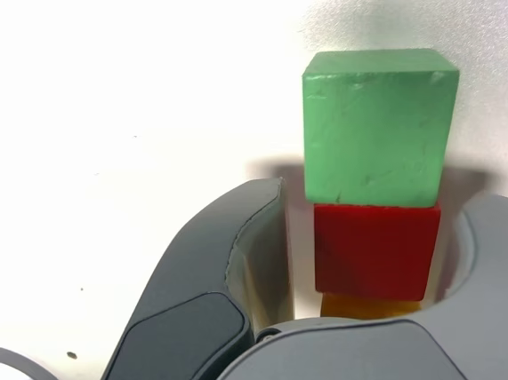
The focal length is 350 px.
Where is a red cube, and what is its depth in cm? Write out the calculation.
Location: (374, 250)
Opposite edges: (315, 251), (432, 253)
Size in the image = √((432 - 315)² + (253 - 251)²) = 117 px
Real size ≈ 3.8 cm
Distance from the camera = focal length · real size / size in the image = 350 · 3.8 / 117 = 11.4 cm
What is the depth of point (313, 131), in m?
0.101
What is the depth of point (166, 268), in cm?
8.4
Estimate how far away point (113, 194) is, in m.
0.177
